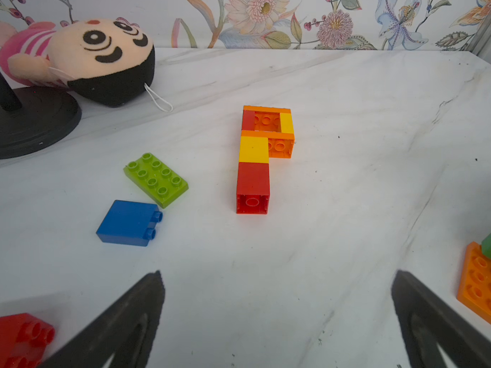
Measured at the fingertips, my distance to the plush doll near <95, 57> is 30.9 cm.
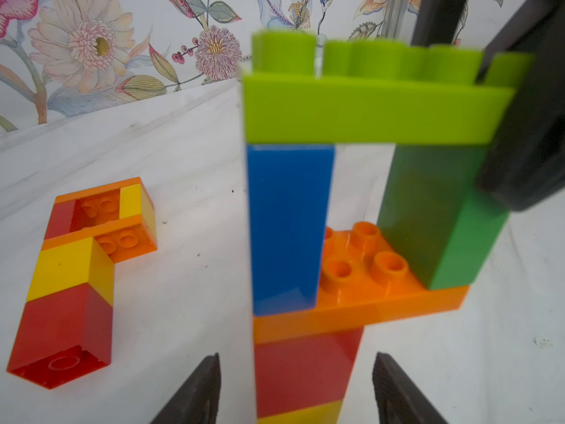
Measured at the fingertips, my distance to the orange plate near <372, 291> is 4.9 cm.
